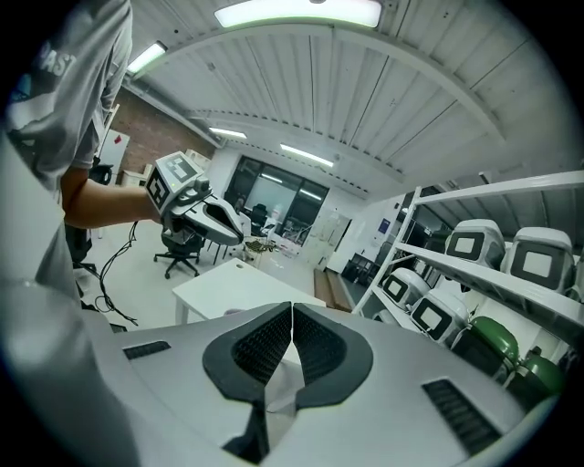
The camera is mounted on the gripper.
Can you tell how far the point at 305,222 is from the camera? Answer in feet. Answer: 14.5 feet
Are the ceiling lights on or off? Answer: The ceiling lights are on.
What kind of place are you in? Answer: You are in a large indoor room that looks like a workshop or lab, with a ribbed ceiling and shelving.
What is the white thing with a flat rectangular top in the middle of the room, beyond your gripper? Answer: It is a white table.
